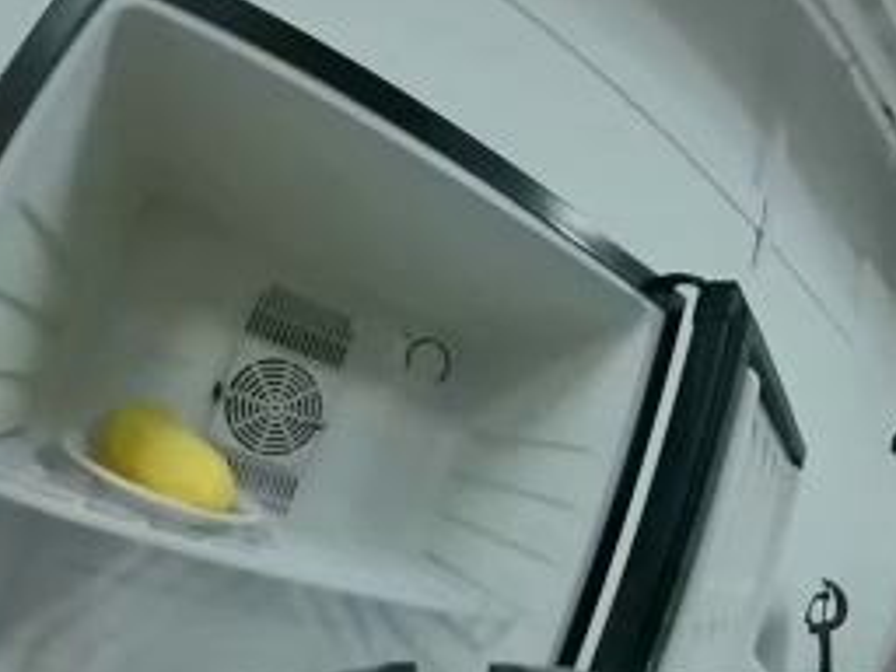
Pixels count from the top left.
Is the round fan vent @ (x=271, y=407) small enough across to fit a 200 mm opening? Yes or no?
yes
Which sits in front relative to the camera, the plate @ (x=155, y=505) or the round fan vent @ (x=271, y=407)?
The plate is the nearer one.
